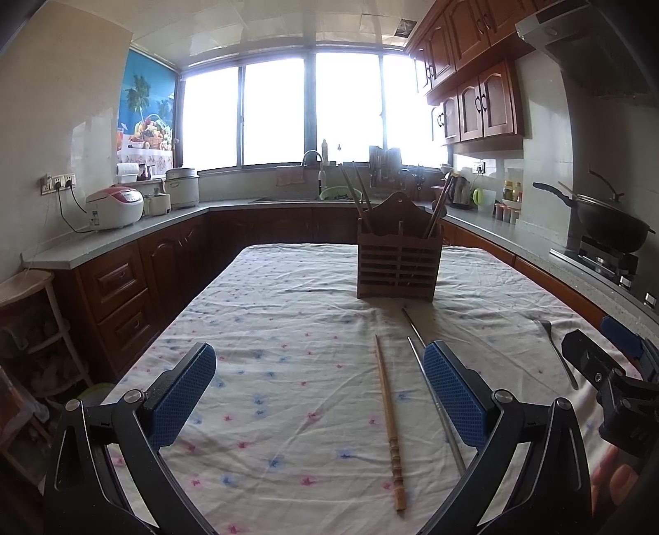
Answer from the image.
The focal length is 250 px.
whats closer to the camera the spot at x=243, y=113 or the spot at x=274, y=216
Looks like the spot at x=274, y=216.
distance camera the spot at x=369, y=319
In cm, please.
It's about 37 centimeters away.
How far away does the spot at x=311, y=143 sit from the point where this was shot in cm?
The camera is 192 centimeters from the spot at x=311, y=143.
From where this photo was taken, how far away is the spot at x=180, y=196 in cm?
The spot at x=180, y=196 sits about 154 centimeters away.
What's the camera's distance to the spot at x=473, y=276 in cm?
The spot at x=473, y=276 sits about 52 centimeters away.
Distance from the spot at x=180, y=196 to the spot at x=473, y=276 in cm?
Straight line: 175 centimeters.
How far from the spot at x=311, y=143 is the spot at x=274, y=216 in cm?
approx 83 centimeters
